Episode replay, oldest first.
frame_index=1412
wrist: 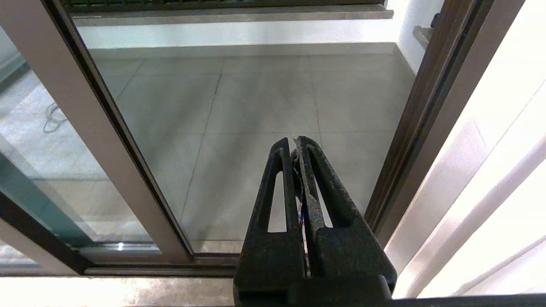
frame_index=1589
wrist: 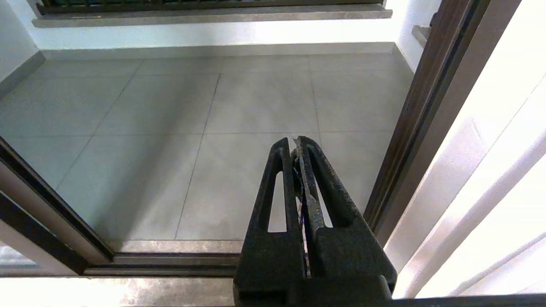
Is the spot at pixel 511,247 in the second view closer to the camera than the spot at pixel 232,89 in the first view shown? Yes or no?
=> Yes.
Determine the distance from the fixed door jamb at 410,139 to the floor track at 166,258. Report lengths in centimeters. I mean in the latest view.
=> 90.8
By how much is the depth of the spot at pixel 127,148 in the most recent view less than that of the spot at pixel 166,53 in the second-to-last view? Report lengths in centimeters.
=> 59.2
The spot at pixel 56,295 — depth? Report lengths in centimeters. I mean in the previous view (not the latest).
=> 95.0
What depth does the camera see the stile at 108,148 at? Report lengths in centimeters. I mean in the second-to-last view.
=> 59.6
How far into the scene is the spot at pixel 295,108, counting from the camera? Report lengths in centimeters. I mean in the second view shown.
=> 158.8
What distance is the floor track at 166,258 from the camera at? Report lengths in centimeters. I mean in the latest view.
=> 102.2
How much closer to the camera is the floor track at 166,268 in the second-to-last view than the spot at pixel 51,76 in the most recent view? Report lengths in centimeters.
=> 89.0
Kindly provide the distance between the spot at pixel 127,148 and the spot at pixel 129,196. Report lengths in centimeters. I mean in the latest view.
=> 31.2
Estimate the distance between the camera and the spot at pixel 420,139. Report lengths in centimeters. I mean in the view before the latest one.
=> 51.9
